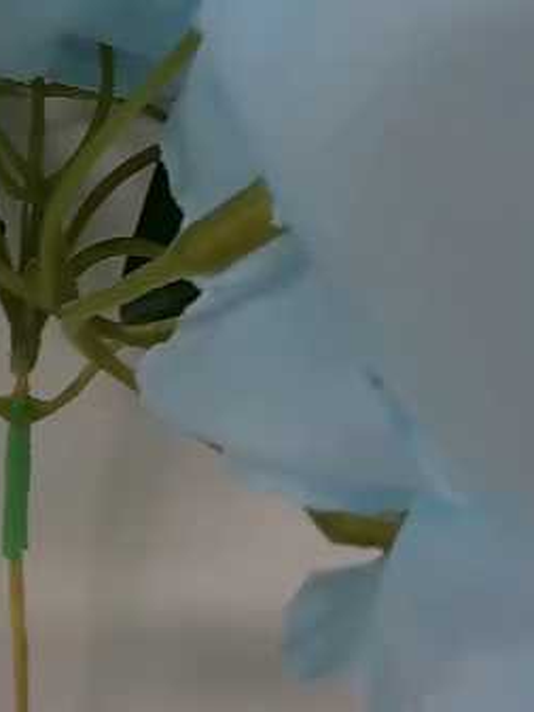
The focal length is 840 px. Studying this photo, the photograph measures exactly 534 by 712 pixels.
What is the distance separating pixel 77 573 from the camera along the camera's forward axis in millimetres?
172

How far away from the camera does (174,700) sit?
183 millimetres

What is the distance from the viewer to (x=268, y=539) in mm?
165

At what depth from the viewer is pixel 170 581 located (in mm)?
171

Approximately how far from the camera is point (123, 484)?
0.533 feet

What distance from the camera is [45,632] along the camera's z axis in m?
0.18

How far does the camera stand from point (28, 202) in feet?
0.46

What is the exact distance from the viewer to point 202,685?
18.1cm

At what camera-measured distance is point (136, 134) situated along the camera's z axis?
134 mm
